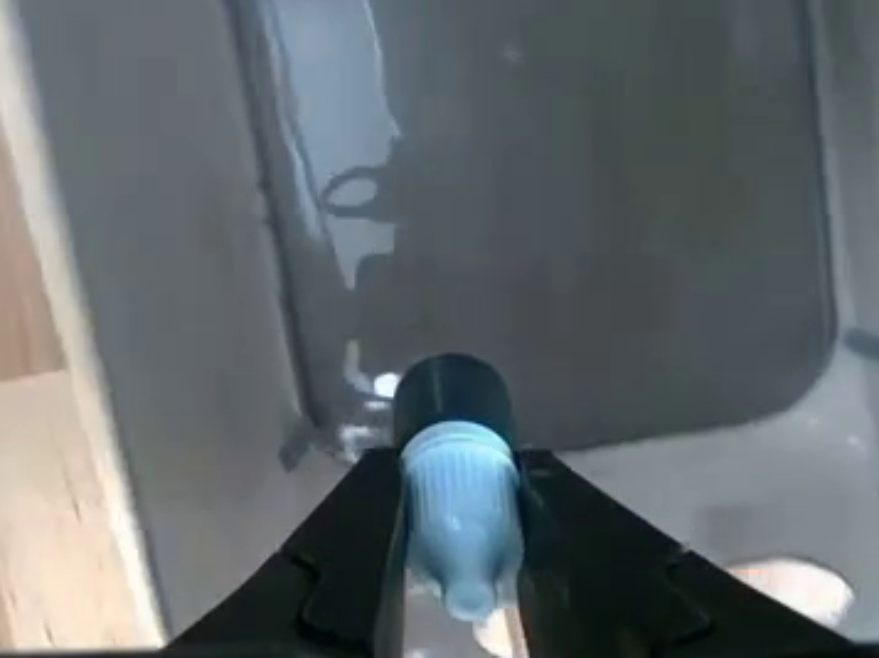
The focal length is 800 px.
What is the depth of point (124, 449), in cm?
18.7
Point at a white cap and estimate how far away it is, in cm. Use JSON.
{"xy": [459, 464], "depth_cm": 9.7}
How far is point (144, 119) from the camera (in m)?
0.174
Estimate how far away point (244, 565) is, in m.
0.191
